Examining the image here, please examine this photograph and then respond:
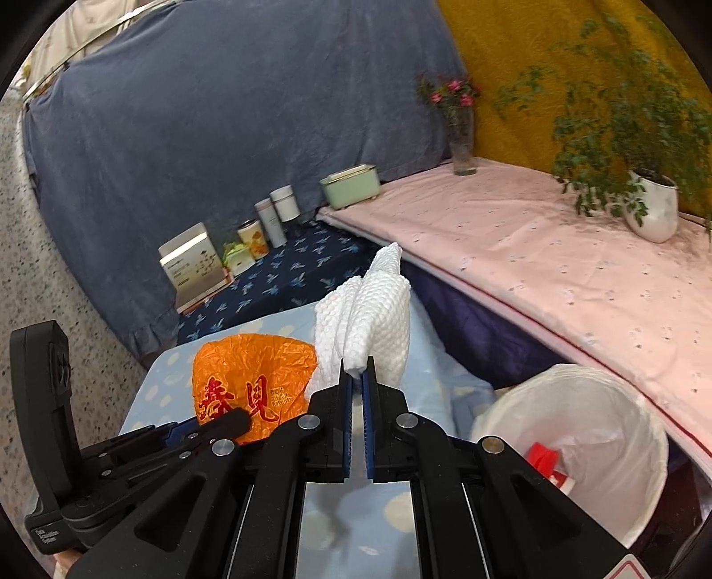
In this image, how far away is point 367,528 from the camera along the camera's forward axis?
205 millimetres

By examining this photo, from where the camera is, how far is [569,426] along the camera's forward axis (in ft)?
0.927

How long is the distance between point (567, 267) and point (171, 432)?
0.553m

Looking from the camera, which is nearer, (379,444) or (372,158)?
(379,444)

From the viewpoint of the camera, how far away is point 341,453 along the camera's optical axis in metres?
0.070

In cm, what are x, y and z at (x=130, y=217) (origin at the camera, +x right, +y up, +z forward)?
(-82.0, 29.4, 70.9)

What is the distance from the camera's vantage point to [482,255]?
0.447 meters

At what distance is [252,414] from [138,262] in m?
0.986

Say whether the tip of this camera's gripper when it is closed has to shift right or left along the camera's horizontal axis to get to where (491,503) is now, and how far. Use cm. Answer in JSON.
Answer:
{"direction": "right", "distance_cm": 3.2}

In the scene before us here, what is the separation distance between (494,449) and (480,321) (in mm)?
693

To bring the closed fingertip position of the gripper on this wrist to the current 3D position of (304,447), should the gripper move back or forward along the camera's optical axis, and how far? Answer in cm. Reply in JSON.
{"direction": "back", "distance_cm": 5.8}

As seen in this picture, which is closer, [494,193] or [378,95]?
[494,193]

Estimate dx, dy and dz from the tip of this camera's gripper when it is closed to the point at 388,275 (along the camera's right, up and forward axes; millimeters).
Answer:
(16, 50, 26)

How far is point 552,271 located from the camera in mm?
371

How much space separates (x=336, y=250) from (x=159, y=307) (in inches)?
28.55

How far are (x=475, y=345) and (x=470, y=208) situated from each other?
1.259ft

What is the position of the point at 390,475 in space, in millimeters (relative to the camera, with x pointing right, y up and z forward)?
(9, -49, 65)

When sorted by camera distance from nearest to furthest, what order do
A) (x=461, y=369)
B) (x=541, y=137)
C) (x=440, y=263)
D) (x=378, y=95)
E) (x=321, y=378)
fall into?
(x=321, y=378), (x=440, y=263), (x=461, y=369), (x=541, y=137), (x=378, y=95)

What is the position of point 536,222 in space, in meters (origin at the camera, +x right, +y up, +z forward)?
(0.399, 0.172, 0.508)

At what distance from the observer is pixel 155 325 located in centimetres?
86.8

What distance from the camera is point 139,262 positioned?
30.62 inches

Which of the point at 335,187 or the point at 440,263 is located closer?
the point at 440,263

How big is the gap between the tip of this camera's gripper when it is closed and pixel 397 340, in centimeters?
2.6

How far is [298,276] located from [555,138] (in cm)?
74.1

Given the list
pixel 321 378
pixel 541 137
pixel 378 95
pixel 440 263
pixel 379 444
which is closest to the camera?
pixel 379 444

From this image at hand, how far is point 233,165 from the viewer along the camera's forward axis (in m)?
0.833

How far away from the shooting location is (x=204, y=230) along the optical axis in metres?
0.899
